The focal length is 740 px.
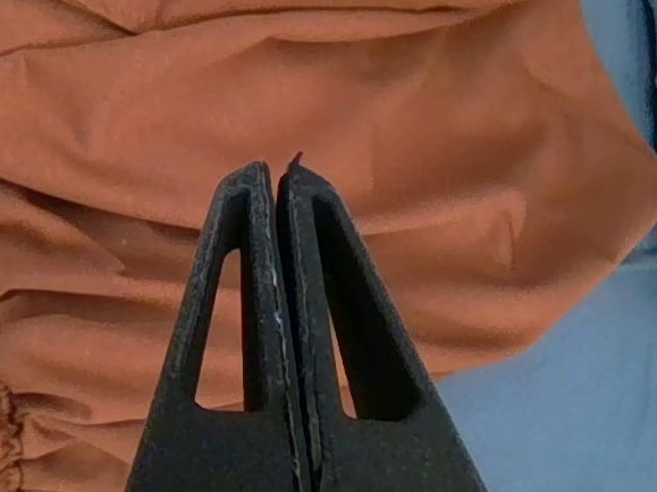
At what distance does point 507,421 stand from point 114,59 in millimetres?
321

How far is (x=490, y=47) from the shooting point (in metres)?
0.425

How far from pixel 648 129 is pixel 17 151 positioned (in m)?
0.421

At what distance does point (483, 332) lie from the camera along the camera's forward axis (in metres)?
0.371

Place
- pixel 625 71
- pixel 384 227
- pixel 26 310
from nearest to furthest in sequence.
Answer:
pixel 26 310 < pixel 384 227 < pixel 625 71

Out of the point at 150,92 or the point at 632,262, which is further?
the point at 632,262

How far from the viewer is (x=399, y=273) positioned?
36.1cm

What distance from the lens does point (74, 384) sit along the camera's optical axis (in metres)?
0.266

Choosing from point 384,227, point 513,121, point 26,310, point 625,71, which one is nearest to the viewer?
point 26,310

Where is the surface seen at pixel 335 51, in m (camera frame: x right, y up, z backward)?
(0.003, 0.093, -0.357)

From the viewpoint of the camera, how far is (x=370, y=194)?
0.360 metres

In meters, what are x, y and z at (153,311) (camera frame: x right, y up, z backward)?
(-0.070, -0.026, -0.290)

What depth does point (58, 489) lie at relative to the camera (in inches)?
11.19

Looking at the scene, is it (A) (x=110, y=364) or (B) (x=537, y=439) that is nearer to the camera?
(A) (x=110, y=364)

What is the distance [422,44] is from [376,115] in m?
0.051

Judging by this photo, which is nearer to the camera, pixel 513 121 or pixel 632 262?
pixel 513 121

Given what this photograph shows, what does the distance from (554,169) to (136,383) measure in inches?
11.37

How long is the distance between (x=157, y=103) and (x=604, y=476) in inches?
15.70

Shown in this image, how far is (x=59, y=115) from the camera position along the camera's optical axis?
28.1cm

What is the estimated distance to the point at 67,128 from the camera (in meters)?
0.283

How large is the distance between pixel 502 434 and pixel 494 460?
0.017 m

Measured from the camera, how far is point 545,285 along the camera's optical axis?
400 mm

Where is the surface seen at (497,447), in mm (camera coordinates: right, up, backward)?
(99, -121, -469)
